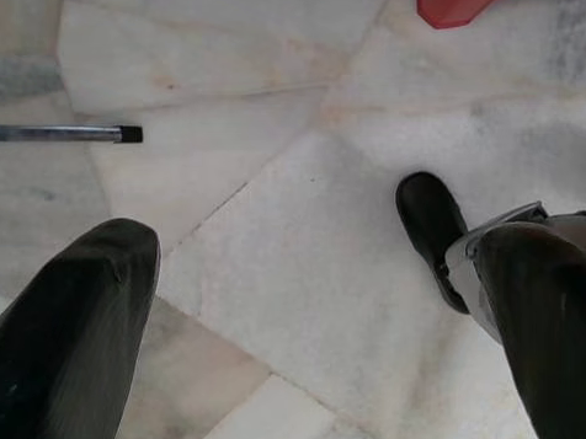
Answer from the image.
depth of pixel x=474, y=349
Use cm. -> 67.9 centimeters
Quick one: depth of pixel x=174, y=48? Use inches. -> 26.0 inches
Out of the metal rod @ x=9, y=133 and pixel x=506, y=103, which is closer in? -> The metal rod @ x=9, y=133
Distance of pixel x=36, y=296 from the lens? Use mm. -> 66 millimeters
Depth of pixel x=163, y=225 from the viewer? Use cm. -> 69.7 centimeters
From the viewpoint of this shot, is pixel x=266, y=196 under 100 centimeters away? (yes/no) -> Yes
